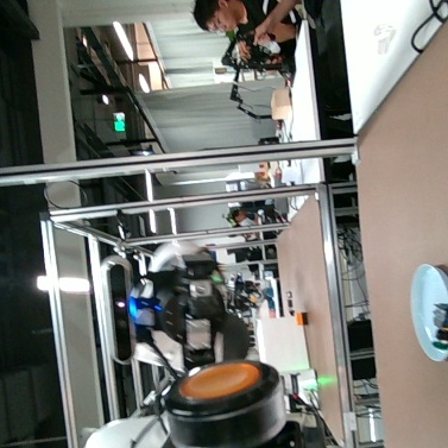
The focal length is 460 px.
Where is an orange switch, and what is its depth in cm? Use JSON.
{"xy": [227, 410], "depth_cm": 12.1}
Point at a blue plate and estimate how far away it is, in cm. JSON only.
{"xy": [433, 313], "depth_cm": 87.3}
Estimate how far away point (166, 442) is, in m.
0.142
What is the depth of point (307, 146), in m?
1.350
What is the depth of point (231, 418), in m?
0.121
